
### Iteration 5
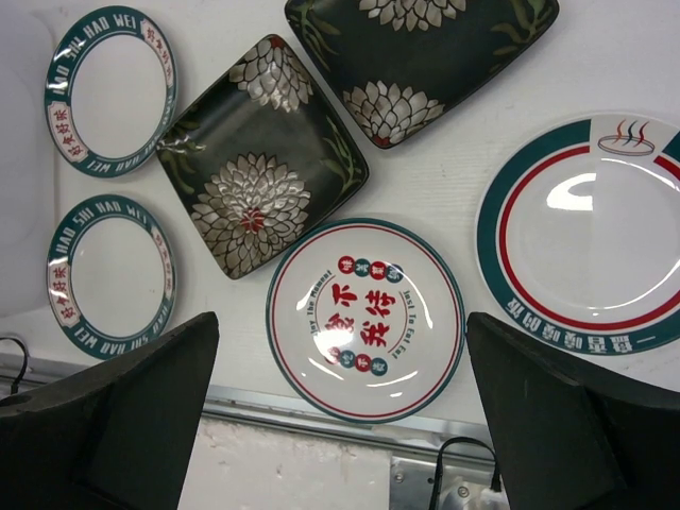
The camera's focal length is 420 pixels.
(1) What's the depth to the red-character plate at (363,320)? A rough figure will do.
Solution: Roughly 16 inches.
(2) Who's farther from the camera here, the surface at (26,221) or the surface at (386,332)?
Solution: The surface at (26,221).
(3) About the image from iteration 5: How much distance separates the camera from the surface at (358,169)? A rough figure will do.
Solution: Roughly 16 inches.
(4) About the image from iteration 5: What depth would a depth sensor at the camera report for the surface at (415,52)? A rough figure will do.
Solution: Roughly 15 inches.

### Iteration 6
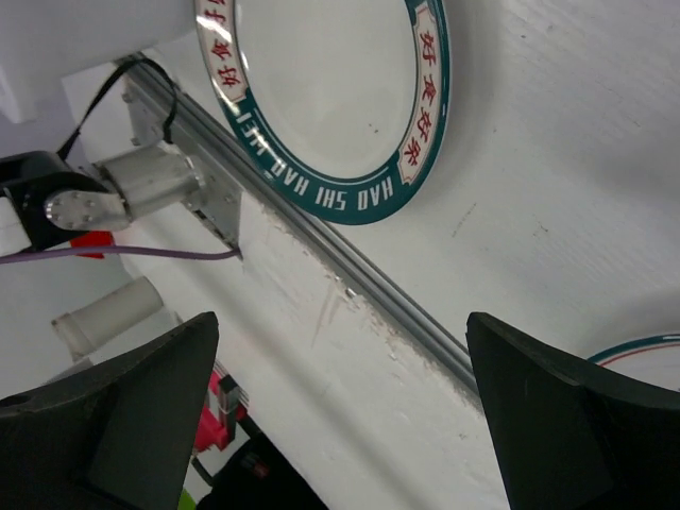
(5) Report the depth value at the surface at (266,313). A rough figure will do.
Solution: Roughly 20 inches.
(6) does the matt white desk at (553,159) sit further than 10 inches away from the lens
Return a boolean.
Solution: False
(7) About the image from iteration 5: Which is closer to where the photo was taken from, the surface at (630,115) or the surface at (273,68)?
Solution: The surface at (630,115).
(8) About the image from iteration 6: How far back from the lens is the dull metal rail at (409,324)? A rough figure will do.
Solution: Roughly 13 inches.

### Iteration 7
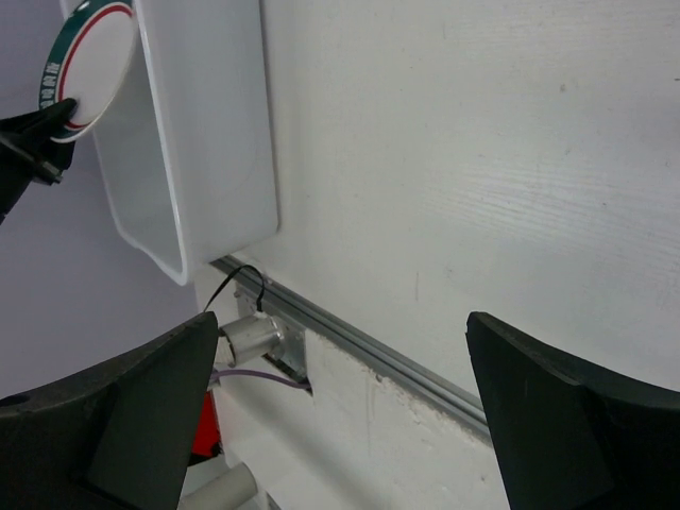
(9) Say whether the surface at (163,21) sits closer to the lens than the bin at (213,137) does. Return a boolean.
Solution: True
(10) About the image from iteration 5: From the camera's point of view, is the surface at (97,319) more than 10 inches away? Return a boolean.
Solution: True
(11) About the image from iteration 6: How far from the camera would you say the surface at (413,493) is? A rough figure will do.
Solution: Roughly 18 inches.

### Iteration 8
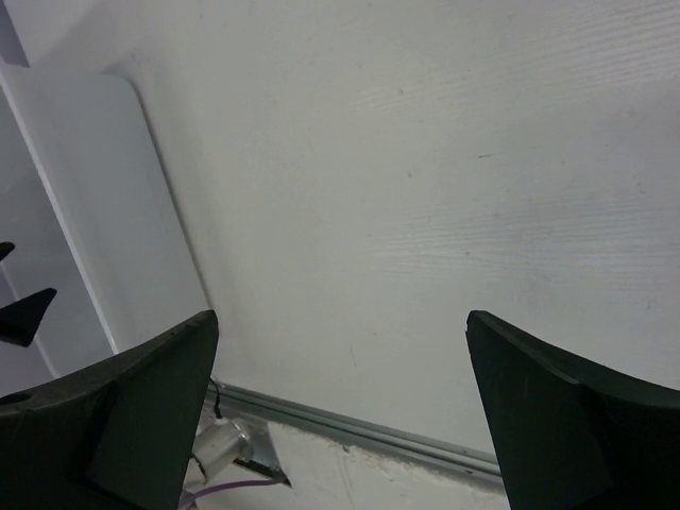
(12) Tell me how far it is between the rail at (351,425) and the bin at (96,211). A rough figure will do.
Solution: Roughly 15 inches.
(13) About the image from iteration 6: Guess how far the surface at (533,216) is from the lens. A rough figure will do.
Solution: Roughly 8 inches.
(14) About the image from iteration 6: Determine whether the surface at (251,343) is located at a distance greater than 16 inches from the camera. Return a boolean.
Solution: True
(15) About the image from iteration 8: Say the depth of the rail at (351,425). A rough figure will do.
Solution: Roughly 19 inches.
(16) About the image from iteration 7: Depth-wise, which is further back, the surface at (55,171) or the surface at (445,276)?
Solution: The surface at (55,171).
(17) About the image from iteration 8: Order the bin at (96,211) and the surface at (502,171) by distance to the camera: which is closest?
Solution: The surface at (502,171).
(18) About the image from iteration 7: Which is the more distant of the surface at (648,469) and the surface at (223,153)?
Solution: The surface at (223,153).
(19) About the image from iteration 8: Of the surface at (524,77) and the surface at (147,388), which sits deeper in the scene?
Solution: The surface at (524,77).
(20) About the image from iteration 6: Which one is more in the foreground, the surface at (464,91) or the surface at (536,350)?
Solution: The surface at (536,350).
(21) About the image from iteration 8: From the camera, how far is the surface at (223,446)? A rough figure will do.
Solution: Roughly 24 inches.
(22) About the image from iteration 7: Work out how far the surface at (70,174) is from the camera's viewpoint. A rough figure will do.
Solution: Roughly 26 inches.
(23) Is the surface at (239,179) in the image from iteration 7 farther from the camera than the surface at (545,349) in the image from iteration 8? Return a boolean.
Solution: True
